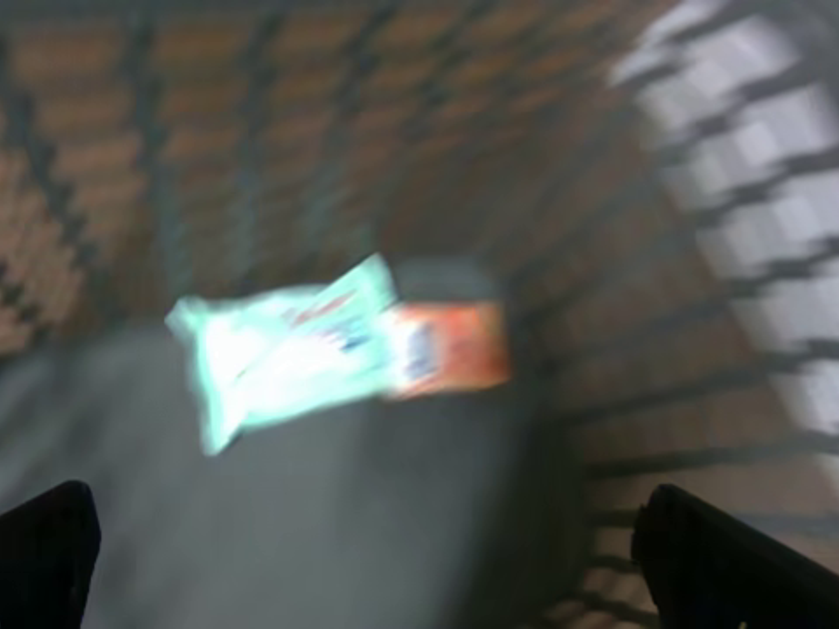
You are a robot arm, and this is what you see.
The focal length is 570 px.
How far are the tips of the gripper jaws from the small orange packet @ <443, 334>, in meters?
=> 0.256 meters
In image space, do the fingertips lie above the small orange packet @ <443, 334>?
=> no
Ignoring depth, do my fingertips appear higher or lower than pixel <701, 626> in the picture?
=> higher
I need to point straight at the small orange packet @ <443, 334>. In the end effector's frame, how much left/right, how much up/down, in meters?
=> 0.047 meters right and 0.090 meters down
